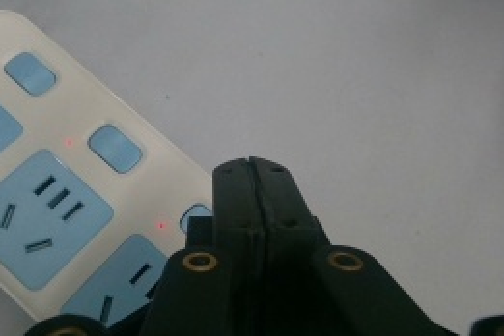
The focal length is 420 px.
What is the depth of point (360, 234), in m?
0.17
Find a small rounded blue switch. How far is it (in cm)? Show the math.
Position in the image: (30, 74)
Edges: (19, 85), (41, 63)
Span in pixels = sqrt((41 - 19)^2 + (85 - 63)^2) = 31 px
Physical span ≈ 1.1 cm
Distance from the camera = focal length * physical span / span in pixels = 420 * 1.1 / 31 = 14.9 cm
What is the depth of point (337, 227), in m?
0.17
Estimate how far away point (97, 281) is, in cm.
12.6
